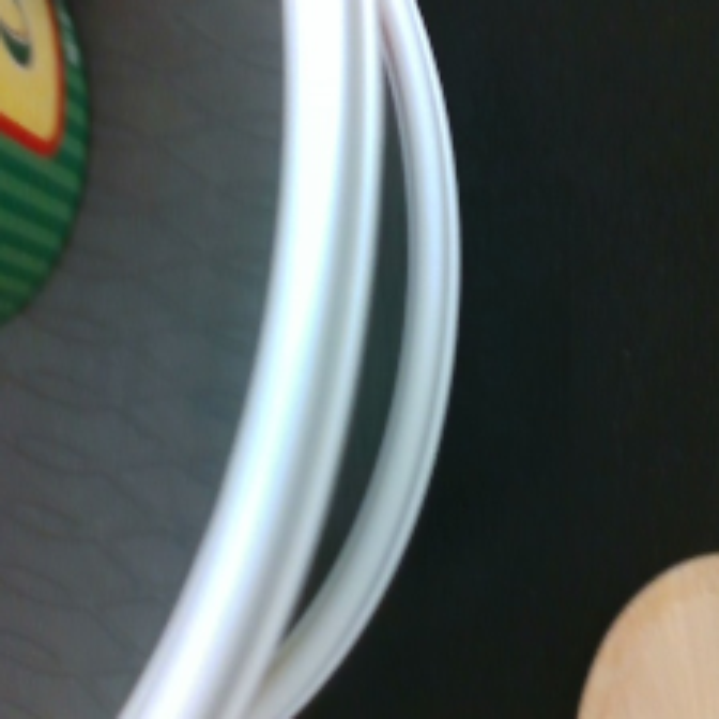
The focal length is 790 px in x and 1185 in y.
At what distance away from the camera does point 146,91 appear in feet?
0.578

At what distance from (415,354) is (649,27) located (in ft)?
0.428

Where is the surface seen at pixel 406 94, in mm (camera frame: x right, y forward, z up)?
(14, 316, 71)

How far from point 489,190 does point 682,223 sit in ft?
0.252

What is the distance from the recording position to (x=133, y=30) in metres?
0.178

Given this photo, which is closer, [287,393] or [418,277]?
[287,393]

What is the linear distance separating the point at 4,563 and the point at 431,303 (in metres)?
0.182

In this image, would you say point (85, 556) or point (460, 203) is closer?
point (85, 556)

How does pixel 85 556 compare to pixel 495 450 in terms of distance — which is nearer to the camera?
pixel 85 556

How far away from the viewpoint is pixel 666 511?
0.318 meters

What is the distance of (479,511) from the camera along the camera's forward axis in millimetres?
333

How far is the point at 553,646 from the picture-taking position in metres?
0.325

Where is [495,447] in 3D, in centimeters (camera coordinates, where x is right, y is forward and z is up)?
(5.3, 33.2, -2.5)

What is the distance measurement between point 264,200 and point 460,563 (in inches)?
7.63

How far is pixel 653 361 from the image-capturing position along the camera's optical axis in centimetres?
32.0

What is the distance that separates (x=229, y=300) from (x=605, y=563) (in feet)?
0.681

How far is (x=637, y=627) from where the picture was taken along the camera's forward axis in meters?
0.318

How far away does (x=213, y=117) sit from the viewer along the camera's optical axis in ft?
0.564

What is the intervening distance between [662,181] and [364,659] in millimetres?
182

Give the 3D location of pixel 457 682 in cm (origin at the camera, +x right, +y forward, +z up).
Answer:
(3.6, 33.3, -9.0)

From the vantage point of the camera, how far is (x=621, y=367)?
323 mm
